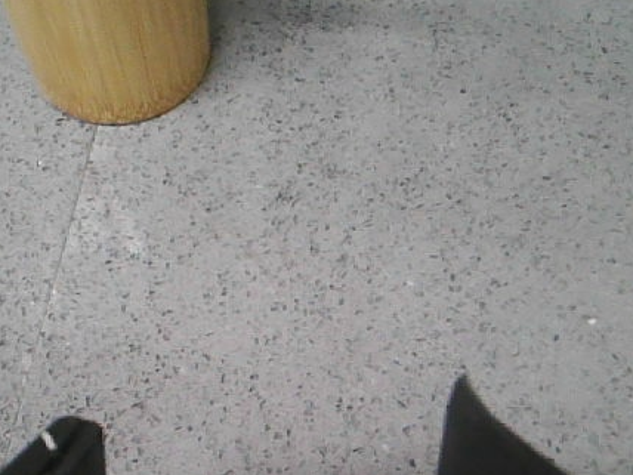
distance camera the surface at x=178, y=151
Roughly is fine.
Answer: Approximately 30 cm.
Find the depth of the surface at x=383, y=216. Roughly is fine.
Answer: 29 cm or so.
Kindly provide the distance between the surface at x=431, y=262 and the surface at x=318, y=318. Roughly is fine.
Answer: About 5 cm, straight-line.
What's the distance to the surface at x=318, y=318 from the camera position? Roughly is fine.
Answer: Depth: 27 cm.
How far does the surface at x=407, y=142 lie from the point of view of this shot? Roughly is fine.
Answer: It's roughly 31 cm from the lens.
Let me know the depth of the surface at x=182, y=39. Roughly is fine.
Answer: Approximately 29 cm.
